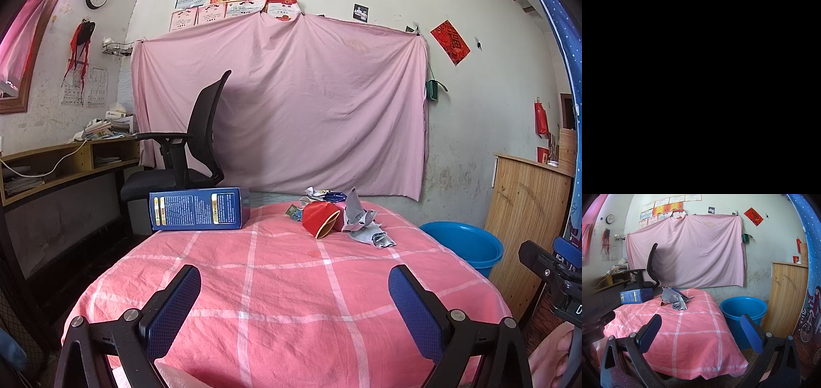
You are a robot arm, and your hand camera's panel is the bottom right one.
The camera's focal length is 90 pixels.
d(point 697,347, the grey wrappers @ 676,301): 22.6 centimetres
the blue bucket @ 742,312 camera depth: 56.5 centimetres
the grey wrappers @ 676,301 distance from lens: 36.2 centimetres
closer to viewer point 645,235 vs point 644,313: Point 644,313
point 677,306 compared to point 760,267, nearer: Point 677,306
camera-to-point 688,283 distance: 132.5 centimetres
